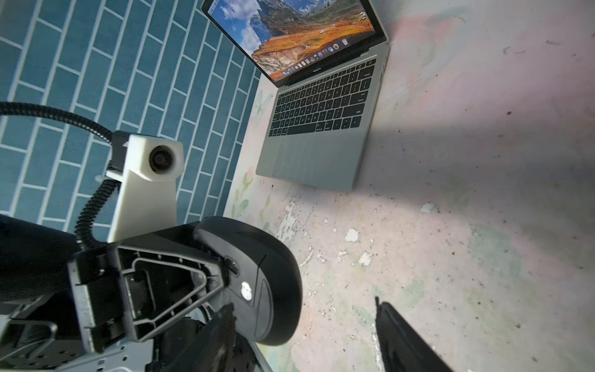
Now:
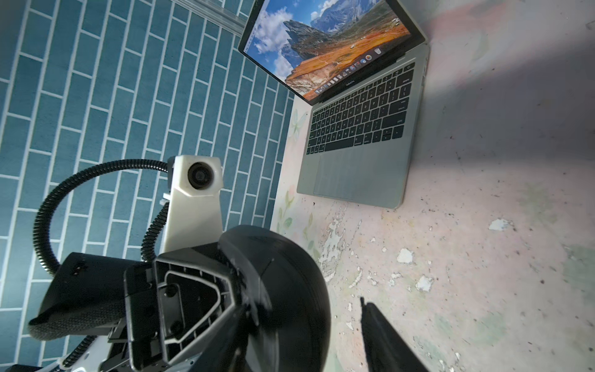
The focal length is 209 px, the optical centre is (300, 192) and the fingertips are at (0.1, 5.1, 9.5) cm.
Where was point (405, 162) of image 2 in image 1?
[359, 150]
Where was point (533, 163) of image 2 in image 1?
[456, 157]
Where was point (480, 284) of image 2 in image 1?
[409, 258]
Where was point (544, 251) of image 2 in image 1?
[457, 229]
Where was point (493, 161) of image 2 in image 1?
[428, 154]
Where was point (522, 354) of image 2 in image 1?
[434, 312]
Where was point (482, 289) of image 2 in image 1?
[410, 262]
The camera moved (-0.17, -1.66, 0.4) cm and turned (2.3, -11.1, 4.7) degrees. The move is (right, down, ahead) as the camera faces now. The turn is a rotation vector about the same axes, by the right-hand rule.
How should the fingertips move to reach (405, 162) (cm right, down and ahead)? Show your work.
In image 1: (359, 150)
Lens distortion: small, but non-square pixels can throw off triangulation
Depth ≈ 27.8 cm
Right of the camera ≈ 14.0 cm
Down from the camera ≈ -3.8 cm
Offset = (right, down, depth) - fingertips = (14.0, -3.8, 27.8) - (0.1, 5.1, 9.5) = (13.9, -8.9, 18.3) cm
Between the fingers? no
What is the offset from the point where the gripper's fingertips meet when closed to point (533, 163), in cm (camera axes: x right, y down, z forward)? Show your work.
In image 1: (456, 157)
Lens distortion: small, but non-square pixels can throw off triangulation
Depth ≈ 18.0 cm
Right of the camera = (x - centre x) · depth / focal length = (533 - 300) · 18.0 / 209 = 20.1 cm
Down from the camera = (y - centre y) · depth / focal length = (163 - 192) · 18.0 / 209 = -2.5 cm
Offset = (right, down, depth) - fingertips = (20.1, -2.5, 18.0) - (0.1, 5.1, 9.5) = (20.0, -7.6, 8.5) cm
Between the fingers? no
